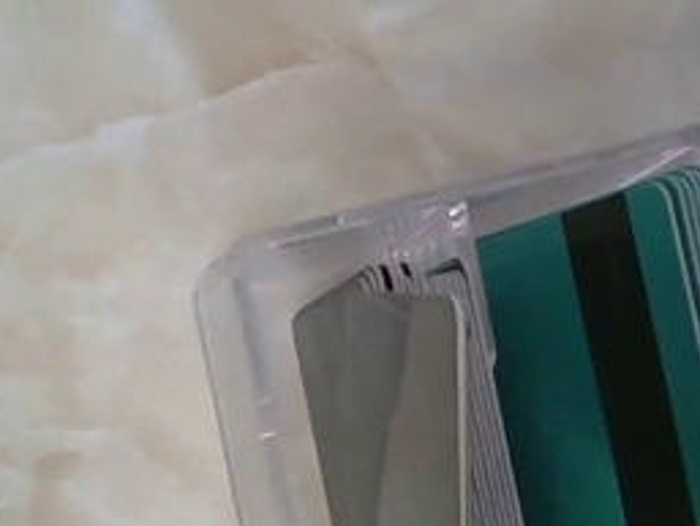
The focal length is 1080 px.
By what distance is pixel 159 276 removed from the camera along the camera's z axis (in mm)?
204

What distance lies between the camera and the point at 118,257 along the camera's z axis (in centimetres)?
20.5

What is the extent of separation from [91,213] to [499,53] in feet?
0.267

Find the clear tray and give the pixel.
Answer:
(243, 399)

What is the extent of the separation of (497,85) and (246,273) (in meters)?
0.058

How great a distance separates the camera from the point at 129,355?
203 mm

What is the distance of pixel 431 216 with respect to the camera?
0.198m

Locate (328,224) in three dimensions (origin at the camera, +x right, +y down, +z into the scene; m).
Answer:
(-0.004, -0.007, 0.200)

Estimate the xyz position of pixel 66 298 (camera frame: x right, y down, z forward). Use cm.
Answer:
(-5.2, 0.7, 20.6)

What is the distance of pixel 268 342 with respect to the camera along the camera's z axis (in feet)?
0.656

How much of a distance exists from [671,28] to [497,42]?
0.032m

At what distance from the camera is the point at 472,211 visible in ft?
0.645

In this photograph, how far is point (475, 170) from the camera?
0.197 m

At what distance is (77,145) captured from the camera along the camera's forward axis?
8.20 inches

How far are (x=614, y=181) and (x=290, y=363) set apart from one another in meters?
0.068
